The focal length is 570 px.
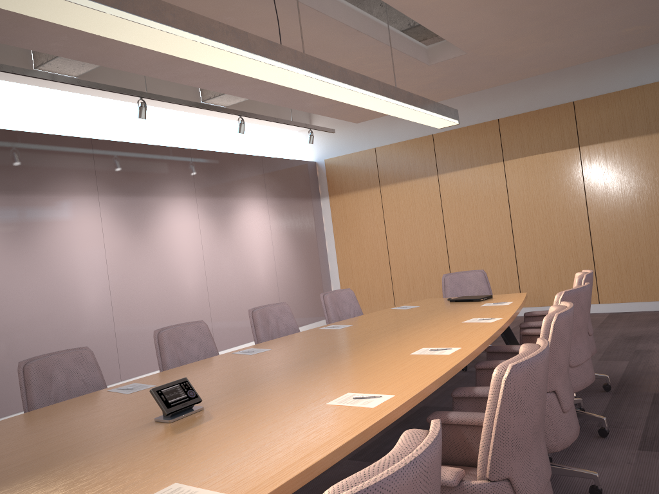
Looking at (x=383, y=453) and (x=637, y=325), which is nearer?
(x=383, y=453)

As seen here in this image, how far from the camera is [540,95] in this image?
838 centimetres

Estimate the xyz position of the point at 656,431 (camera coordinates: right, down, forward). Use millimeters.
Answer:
(2024, 1144, 3530)

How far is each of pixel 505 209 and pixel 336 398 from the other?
7039 millimetres

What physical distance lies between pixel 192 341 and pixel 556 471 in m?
2.63

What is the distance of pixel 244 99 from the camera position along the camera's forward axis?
8497 mm

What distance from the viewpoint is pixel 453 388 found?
512 cm

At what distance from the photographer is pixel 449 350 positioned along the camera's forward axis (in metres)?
3.07

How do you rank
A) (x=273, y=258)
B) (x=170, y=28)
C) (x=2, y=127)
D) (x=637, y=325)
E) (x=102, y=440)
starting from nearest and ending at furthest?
(x=102, y=440) → (x=170, y=28) → (x=2, y=127) → (x=637, y=325) → (x=273, y=258)

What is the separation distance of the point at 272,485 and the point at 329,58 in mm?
4341

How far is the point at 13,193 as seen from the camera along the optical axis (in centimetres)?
596

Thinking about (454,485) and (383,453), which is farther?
(383,453)

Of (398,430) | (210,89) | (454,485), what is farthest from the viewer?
(210,89)

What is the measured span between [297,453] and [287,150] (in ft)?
29.8

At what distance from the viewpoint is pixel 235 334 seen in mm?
8429

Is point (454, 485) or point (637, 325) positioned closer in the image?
point (454, 485)

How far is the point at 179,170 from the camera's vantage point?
788cm

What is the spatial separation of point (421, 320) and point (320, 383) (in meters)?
1.84

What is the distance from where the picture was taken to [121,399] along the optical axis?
289 cm

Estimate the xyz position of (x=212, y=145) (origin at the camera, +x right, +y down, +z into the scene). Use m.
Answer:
(-1.84, -1.59, 8.92)

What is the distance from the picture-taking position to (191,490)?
5.20 feet

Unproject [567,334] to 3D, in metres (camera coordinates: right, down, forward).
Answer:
(1.12, 0.41, 2.69)

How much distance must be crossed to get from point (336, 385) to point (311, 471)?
944mm
